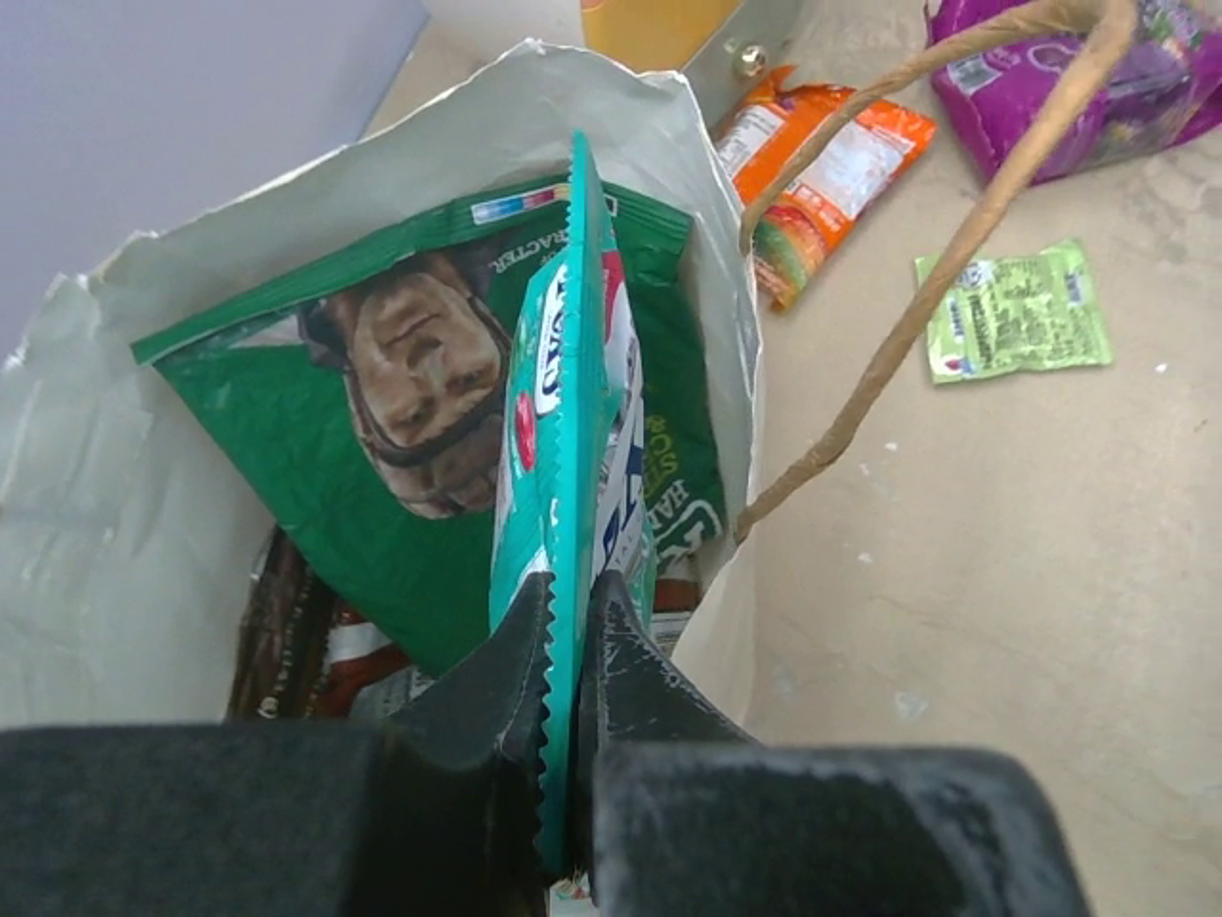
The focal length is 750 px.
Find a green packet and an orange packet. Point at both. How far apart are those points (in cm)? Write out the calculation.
Green packet: at (1016, 314), depth ≈ 45.6 cm
Orange packet: at (808, 224), depth ≈ 48.3 cm
Gap in the image plane ≈ 13.8 cm
Depth gap = 48.3 - 45.6 = 2.7 cm
Straight-line distance = √(gap in the image plane² + depth gap²) = √(13.8² + 2.7²) = 14.1 cm
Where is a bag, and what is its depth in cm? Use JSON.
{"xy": [134, 530], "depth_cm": 26.5}
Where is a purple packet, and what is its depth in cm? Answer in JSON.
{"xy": [1159, 100], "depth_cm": 43.6}
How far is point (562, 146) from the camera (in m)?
0.236
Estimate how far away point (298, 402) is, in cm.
26.6
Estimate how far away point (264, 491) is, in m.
0.269
